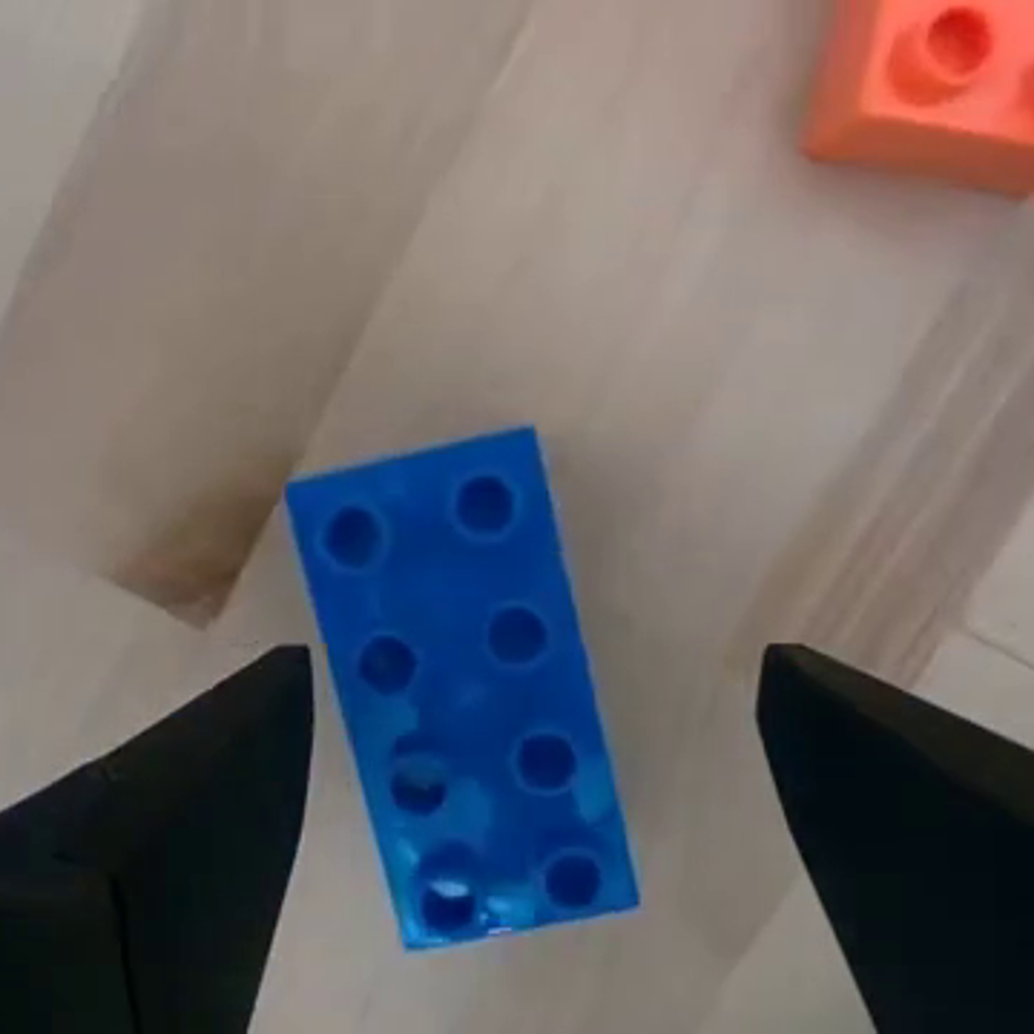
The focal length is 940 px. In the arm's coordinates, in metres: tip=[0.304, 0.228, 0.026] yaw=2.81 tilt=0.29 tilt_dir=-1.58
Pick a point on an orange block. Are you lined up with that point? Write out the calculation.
Orange block: at (980, 90)
Going straight down, the gripper lands at: (538, 668)
Error right in the picture ≈ 0.051 m
Error up in the picture ≈ 0.069 m
Picture right, in the arm's axes = (cos(yaw), sin(yaw)) = (cos(2.81), sin(2.81)) = (-0.946, 0.326)
Picture up, in the arm's axes = (-sin(yaw), cos(yaw)) = (-0.326, -0.946)
Move = error right × picture right + error up × picture up = 0.051 × (-0.946, 0.326) + 0.069 × (-0.326, -0.946) = (-0.071, -0.049) m
Target = tip + move = (0.304, 0.228) + (-0.071, -0.049) = (0.233, 0.179) m
Length of the move = √((-0.071)² + (-0.049)²) = 0.086 m
Lined up (within 0.02 m)? 0.086 ≥ 0.02, so no
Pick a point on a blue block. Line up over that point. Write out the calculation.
Blue block: at (426, 527)
Going straight down, the gripper lands at: (538, 668)
Error right in the picture ≈ -0.014 m
Error up in the picture ≈ 0.017 m
Picture right, in the arm's axes = (cos(yaw), sin(yaw)) = (cos(2.81), sin(2.81)) = (-0.946, 0.326)
Picture up, in the arm's axes = (-sin(yaw), cos(yaw)) = (-0.326, -0.946)
Move = error right × picture right + error up × picture up = -0.014 × (-0.946, 0.326) + 0.017 × (-0.326, -0.946) = (0.008, -0.021) m
Target = tip + move = (0.304, 0.228) + (0.008, -0.021) = (0.312, 0.207) m
Length of the move = √(0.008² + (-0.021)²) = 0.022 m
Lined up to begin with (within 0.02 m)? 0.022 ≥ 0.02, so no
